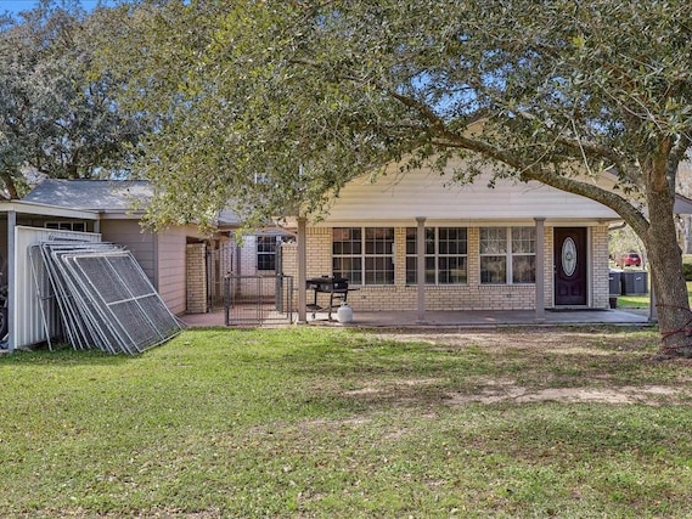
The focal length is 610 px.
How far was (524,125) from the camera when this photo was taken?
6.97m

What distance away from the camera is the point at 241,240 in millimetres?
10569

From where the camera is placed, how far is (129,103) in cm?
936

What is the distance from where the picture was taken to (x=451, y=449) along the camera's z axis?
15.5 feet

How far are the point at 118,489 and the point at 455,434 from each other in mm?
2659

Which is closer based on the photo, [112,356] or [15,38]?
[112,356]

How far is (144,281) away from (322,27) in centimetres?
732

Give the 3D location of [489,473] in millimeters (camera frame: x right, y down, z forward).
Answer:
(1000, 1490, 4197)

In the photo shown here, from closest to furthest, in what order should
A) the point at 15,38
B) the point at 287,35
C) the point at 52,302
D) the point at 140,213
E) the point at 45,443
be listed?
the point at 45,443 → the point at 287,35 → the point at 52,302 → the point at 140,213 → the point at 15,38

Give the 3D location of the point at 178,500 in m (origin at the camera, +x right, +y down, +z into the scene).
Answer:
(-1.06, 1.52, 3.85)

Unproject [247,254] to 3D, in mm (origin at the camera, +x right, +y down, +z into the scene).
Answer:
(-3489, -172, 21619)

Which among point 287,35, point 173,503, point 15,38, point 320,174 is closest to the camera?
point 173,503

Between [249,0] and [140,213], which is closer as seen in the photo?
[249,0]

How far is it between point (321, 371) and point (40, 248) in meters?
5.13

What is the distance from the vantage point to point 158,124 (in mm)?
12421

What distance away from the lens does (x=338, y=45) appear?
250 inches

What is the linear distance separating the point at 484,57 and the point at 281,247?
9644mm

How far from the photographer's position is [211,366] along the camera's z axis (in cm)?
833

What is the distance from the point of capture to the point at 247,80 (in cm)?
626

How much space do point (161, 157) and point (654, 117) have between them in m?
5.75

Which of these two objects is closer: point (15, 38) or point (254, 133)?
point (254, 133)

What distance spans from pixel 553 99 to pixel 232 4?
3.90 meters

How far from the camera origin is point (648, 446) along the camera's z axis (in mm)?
4722
